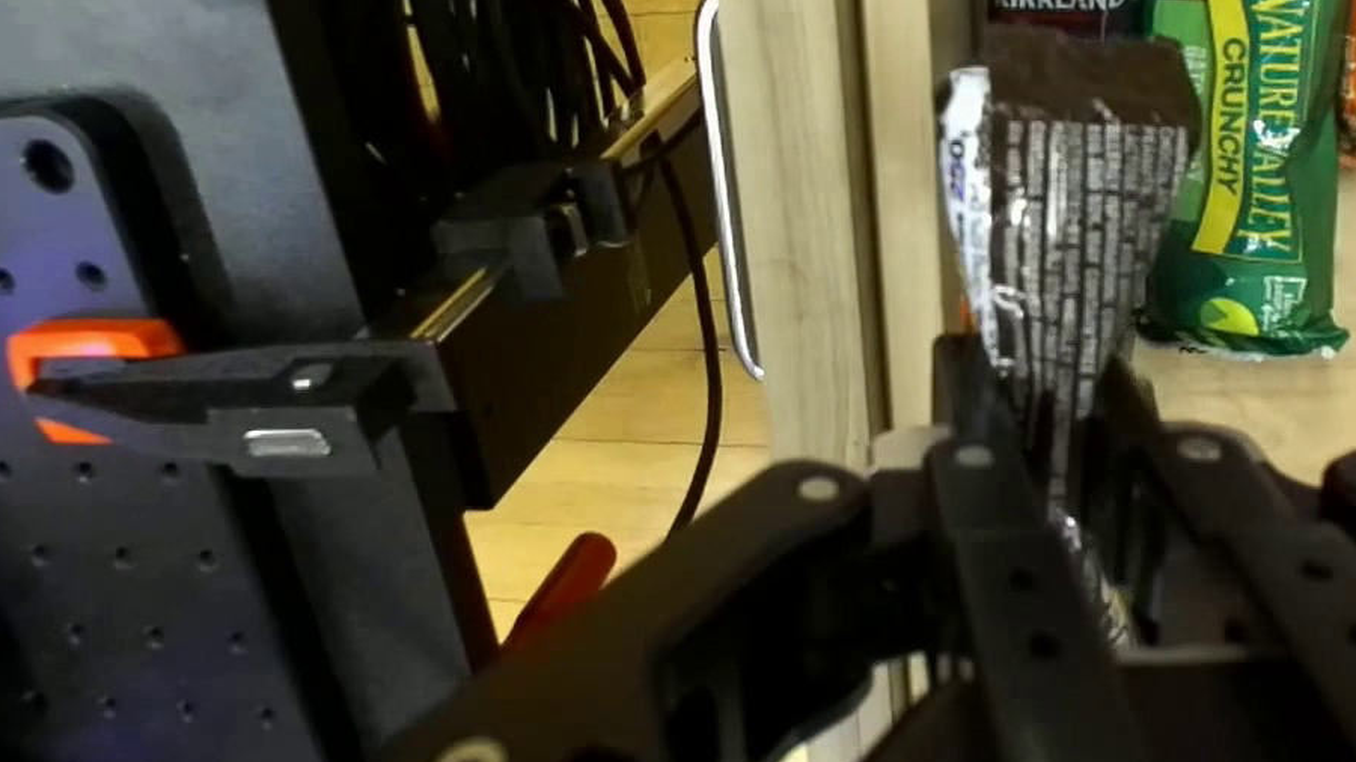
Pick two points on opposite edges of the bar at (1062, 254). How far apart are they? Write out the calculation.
True span ≈ 2.7 cm
Endpoints: (948, 218), (1146, 282)
Apparent span = √((1146 - 948)² + (282 - 218)²) = 208 px
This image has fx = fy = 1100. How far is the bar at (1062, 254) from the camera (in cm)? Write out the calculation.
Distance = focal length · true span / apparent span = 1100 · 2.7 / 208 = 14.3 cm
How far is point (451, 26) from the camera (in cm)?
31.1
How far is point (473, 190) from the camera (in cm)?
29.6
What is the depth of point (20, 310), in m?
0.26
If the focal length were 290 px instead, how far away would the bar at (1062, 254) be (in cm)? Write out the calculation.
Distance = focal length · true span / apparent span = 290 · 2.7 / 208 = 3.8 cm
